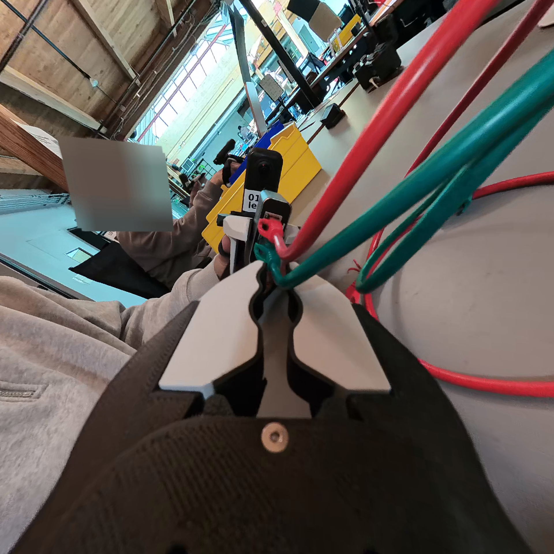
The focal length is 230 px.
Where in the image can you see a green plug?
(262, 251)

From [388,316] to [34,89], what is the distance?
193.08 inches

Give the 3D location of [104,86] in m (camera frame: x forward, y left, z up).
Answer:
(4.375, 3.240, 3.593)

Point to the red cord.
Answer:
[386, 125]

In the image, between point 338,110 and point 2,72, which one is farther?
point 2,72

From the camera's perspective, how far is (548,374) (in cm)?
9.7

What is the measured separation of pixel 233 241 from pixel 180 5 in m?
7.156

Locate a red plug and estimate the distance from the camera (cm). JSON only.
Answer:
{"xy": [267, 228], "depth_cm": 17.3}

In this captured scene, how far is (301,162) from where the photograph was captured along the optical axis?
46.7 cm

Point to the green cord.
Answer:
(389, 215)

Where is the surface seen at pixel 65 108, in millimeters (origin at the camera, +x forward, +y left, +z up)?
(3555, 3241, 2579)

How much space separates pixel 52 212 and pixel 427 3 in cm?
592.7

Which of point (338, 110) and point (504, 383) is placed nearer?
point (504, 383)

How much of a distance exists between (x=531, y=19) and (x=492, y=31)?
360mm

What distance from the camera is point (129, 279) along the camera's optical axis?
1094 mm

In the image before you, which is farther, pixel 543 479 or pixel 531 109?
pixel 543 479

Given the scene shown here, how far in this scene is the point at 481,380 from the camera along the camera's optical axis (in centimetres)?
10.7

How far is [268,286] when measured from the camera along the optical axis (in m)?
0.312

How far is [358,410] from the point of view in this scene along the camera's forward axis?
0.060 meters

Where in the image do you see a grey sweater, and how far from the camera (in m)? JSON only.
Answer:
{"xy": [54, 336], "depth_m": 0.275}

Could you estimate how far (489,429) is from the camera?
0.100 m

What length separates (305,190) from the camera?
0.482 m
